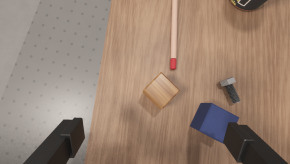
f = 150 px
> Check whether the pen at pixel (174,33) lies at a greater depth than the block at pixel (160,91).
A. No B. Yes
B
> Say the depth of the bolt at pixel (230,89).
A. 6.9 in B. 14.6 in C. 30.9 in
A
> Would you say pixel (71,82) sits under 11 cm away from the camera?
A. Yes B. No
B
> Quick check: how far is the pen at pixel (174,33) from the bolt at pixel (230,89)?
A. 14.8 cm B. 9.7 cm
B
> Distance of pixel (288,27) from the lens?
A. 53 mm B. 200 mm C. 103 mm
B
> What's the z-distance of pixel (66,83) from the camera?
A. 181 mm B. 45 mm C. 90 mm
A
